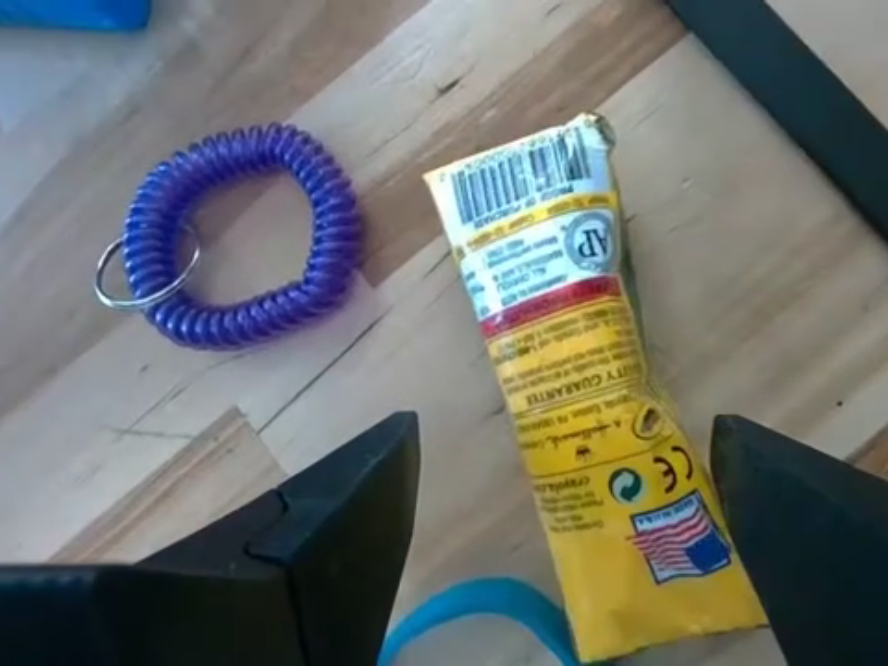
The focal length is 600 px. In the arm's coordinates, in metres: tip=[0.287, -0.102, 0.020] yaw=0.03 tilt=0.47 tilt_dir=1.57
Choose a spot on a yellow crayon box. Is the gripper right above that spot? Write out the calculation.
Yellow crayon box: at (572, 378)
Spot straight below the gripper: (562, 442)
Gap right in the picture ≈ 0.001 m
Gap up in the picture ≈ 0.012 m
Picture right, in the arm's axes = (cos(yaw), sin(yaw)) = (cos(0.03), sin(0.03)) = (1.000, 0.030)
Picture up, in the arm's axes = (-sin(yaw), cos(yaw)) = (-0.030, 1.000)
Move = gap right · picture right + gap up · picture up = 0.001 · (1.000, 0.030) + 0.012 · (-0.030, 1.000) = (0.001, 0.012) m
New position = tip + move = (0.287, -0.102) + (0.001, 0.012) = (0.288, -0.090) m
Distance to move = √(0.001² + 0.012²) = 0.012 m
Lined up (within 0.02 m)? 0.012 < 0.02, so yes
